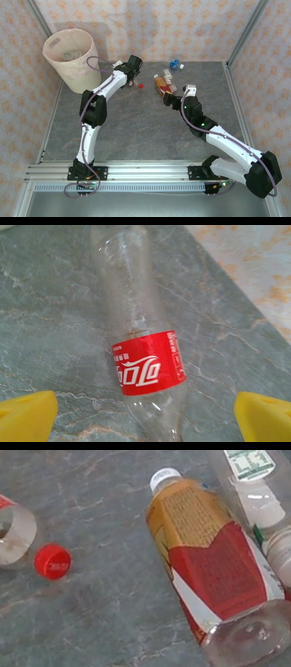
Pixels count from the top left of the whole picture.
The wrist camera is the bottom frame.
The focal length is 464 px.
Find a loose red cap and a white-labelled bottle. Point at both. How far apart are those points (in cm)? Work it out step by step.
Loose red cap: at (52, 561), depth: about 39.7 cm
White-labelled bottle: at (263, 495), depth: about 35.1 cm
Offset in the image plane: about 17.7 cm
Depth offset = 39.7 - 35.1 = 4.6 cm
Straight-line distance = sqrt(offset in the image plane^2 + depth offset^2) = sqrt(17.7^2 + 4.6^2) = 18.3 cm
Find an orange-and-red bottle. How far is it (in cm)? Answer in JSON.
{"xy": [221, 572], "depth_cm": 29.9}
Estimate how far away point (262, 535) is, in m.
0.340
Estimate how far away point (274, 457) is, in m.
0.367
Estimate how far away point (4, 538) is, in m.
0.433
